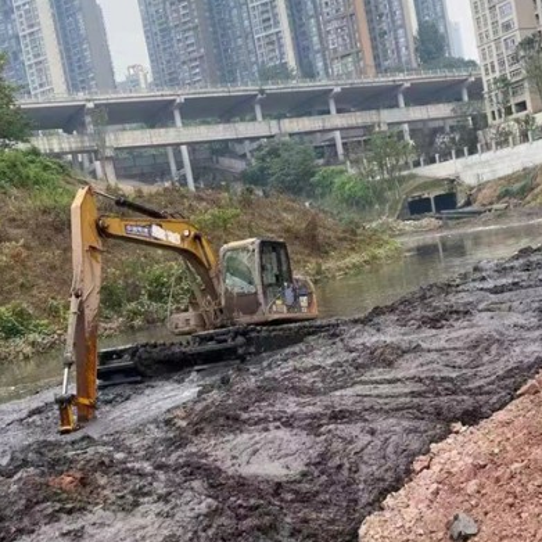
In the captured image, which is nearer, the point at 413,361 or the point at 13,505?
the point at 13,505

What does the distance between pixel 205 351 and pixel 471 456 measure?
324 inches

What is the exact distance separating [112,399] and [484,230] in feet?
128

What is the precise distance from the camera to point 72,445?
10257mm

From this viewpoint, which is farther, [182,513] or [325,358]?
[325,358]

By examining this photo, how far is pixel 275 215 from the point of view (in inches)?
1613

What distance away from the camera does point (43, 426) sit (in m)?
12.4

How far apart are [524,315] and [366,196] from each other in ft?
201

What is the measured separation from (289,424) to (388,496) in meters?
2.55

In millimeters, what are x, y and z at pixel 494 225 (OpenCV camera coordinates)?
(13905, -2840, 52537)

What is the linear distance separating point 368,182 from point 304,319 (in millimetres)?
60468

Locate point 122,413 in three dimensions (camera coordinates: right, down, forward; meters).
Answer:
(-2.15, 2.07, 12.12)

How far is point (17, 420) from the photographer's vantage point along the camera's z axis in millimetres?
13144

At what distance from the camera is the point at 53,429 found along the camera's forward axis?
1207 centimetres

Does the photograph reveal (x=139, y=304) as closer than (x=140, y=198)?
Yes

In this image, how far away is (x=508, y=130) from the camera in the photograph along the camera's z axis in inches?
3114

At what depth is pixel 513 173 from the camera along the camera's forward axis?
2700 inches

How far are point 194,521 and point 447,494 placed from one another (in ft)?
6.65

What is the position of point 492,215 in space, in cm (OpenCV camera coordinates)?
(1547, -386, 5886)

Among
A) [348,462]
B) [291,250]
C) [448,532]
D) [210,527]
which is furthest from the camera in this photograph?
[291,250]

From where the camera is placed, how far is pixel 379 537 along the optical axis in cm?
630

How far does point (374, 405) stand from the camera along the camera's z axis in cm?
992

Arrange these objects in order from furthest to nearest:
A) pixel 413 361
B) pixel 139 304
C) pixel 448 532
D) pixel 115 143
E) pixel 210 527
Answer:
pixel 115 143, pixel 139 304, pixel 413 361, pixel 210 527, pixel 448 532
